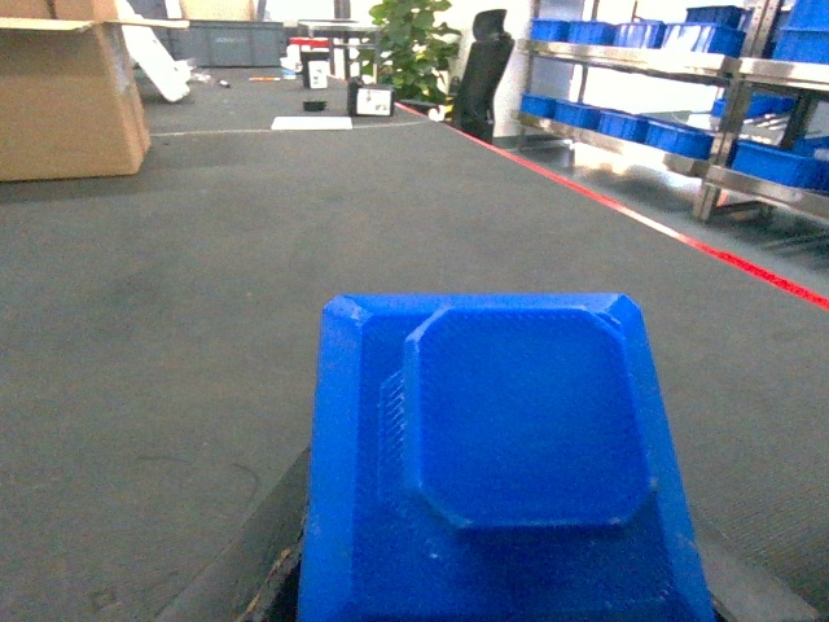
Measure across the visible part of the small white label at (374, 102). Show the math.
Actual size ≈ 10.2 cm
Endpoints: (356, 101), (391, 103)
Size in pixels = √((391 − 356)² + (103 − 101)²) = 35 px
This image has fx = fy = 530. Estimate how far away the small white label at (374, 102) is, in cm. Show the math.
Distance from the camera = focal length × actual size / size in pixels = 530 × 10.2 / 35 = 154.5 cm
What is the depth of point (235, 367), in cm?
47.1
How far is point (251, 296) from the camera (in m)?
0.591
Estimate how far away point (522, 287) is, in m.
0.637
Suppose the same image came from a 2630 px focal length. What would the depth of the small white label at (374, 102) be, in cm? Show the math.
Distance from the camera = focal length × actual size / size in pixels = 2630 × 10.2 / 35 = 766.5 cm
